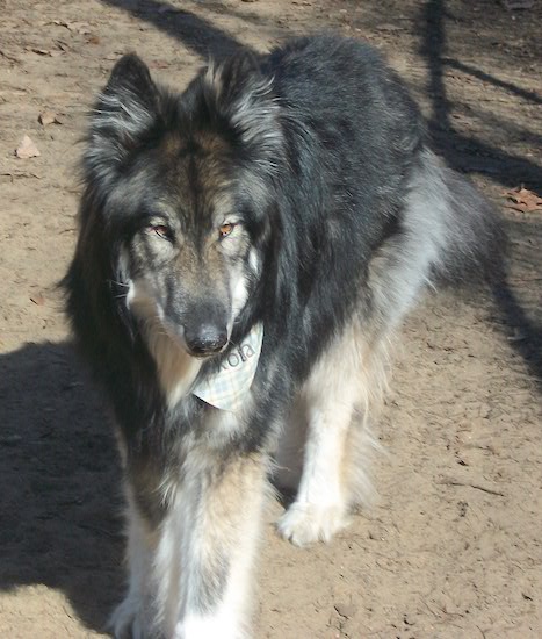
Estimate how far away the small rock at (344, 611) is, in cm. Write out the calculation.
Edges: (335, 609), (356, 609)
Actual size ≈ 8.0 cm
Size in pixels = 356 - 335 = 21 px
Focal length ≈ 1160 px
Depth = focal length * actual size / size in pixels = 1160 * 8.0 / 21 = 441.9 cm
